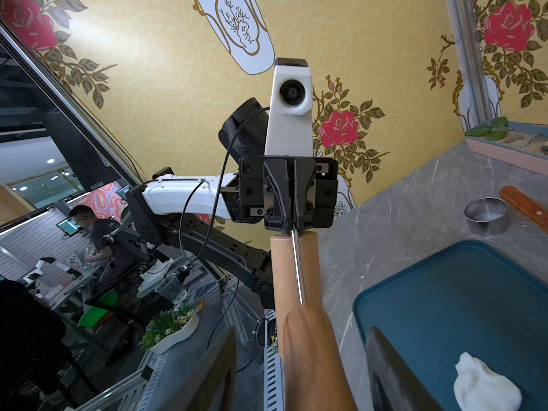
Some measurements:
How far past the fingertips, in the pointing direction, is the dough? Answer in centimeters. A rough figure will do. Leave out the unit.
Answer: 9
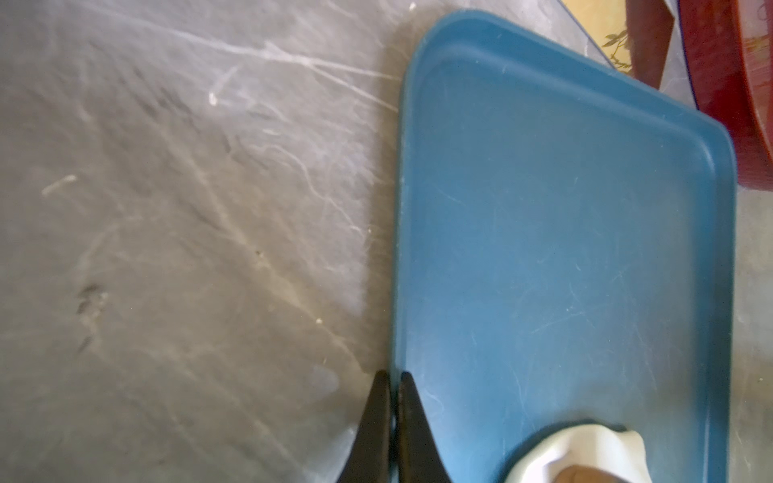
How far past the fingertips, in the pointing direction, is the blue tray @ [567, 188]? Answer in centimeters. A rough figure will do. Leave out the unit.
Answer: 7
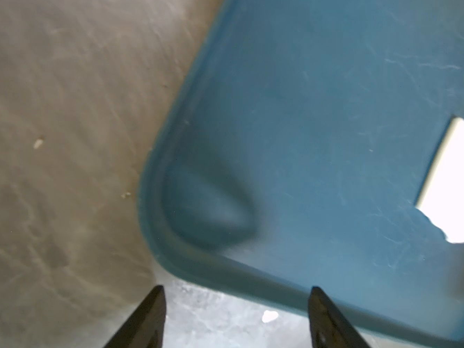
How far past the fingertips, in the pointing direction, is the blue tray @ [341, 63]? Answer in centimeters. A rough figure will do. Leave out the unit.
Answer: 7
